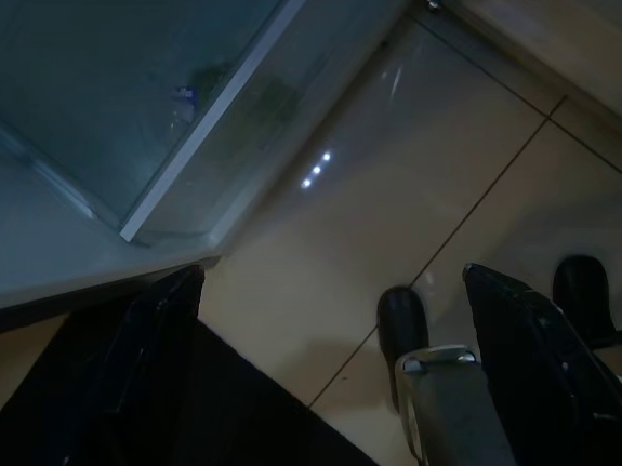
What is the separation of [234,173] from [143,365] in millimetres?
478

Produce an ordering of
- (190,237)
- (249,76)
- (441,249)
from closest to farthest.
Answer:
(249,76)
(190,237)
(441,249)

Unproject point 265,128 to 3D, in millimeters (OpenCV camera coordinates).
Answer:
(-55, -125, 521)

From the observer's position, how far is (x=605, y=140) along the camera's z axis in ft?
1.990

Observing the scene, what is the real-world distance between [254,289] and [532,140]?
1.496 ft

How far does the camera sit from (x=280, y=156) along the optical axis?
602 millimetres

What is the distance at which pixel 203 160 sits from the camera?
419 mm

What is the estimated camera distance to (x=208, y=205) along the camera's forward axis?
0.529 meters

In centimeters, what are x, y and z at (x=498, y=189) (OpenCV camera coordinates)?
(26.9, -6.2, 62.8)

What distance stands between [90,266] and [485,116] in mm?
544

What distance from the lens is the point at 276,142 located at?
573mm

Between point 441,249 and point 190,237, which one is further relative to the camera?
point 441,249

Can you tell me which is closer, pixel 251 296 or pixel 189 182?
pixel 189 182

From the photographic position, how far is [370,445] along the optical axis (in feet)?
2.079

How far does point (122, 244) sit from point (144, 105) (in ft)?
0.765

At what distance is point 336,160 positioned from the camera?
0.640 meters

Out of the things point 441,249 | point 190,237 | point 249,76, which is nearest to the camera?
point 249,76

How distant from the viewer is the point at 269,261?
64.9 cm

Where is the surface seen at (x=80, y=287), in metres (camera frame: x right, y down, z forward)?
(-0.179, 0.042, 0.333)

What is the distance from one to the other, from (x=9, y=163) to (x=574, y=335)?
18.68 inches

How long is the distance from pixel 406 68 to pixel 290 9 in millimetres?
302

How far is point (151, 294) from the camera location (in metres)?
0.087
